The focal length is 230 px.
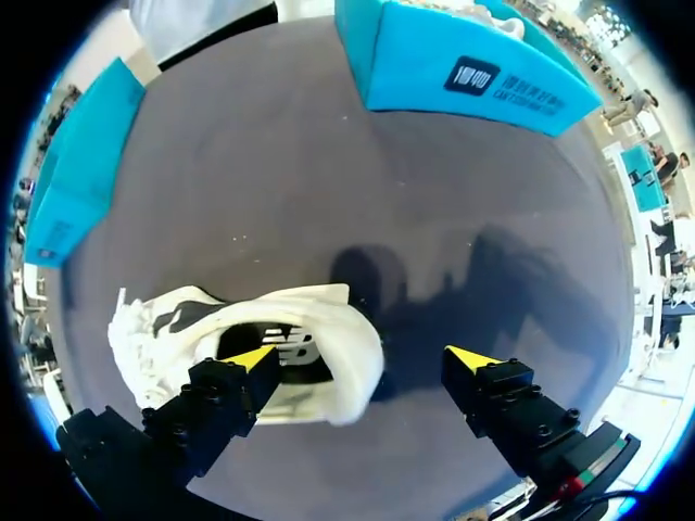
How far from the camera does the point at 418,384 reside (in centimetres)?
19.9

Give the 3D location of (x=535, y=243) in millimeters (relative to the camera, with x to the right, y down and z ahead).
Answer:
(217, -29, 225)

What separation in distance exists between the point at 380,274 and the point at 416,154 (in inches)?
5.21

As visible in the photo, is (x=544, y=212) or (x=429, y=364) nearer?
(x=429, y=364)

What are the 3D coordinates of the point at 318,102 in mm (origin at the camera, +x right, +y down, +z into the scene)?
(-51, -191, 212)

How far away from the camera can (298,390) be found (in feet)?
0.466

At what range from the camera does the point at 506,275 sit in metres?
0.217

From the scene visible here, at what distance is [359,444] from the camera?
18.8 cm

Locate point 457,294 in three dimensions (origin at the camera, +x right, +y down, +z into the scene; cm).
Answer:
(9.3, 2.7, 21.0)

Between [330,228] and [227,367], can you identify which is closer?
[227,367]

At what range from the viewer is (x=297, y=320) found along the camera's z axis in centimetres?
10.8

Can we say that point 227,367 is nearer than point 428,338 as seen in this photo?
Yes

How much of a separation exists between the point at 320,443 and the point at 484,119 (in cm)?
44.4

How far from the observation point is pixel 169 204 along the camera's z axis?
18.7 centimetres

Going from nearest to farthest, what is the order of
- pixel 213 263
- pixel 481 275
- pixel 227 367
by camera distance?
1. pixel 227 367
2. pixel 213 263
3. pixel 481 275

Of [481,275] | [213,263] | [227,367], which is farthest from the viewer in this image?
[481,275]

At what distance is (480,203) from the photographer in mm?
220

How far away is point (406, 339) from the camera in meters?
0.202

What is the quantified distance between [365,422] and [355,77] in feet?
1.300

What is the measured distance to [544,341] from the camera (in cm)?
21.8

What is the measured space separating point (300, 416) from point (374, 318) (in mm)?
112

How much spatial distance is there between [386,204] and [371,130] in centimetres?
8.8

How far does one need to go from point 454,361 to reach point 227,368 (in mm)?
99
